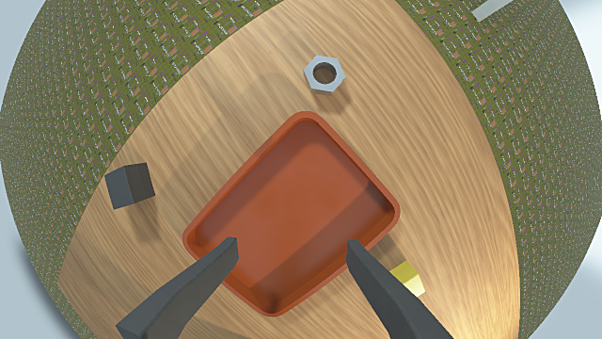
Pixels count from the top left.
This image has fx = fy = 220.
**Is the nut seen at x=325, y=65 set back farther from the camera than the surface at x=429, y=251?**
no

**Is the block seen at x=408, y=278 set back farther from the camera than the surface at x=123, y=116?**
no

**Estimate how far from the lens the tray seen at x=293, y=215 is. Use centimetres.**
24.2 centimetres

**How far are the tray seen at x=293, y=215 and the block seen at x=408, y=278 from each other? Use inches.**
6.4 inches

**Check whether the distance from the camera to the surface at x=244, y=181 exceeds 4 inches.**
yes

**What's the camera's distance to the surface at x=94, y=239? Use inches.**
10.2 inches

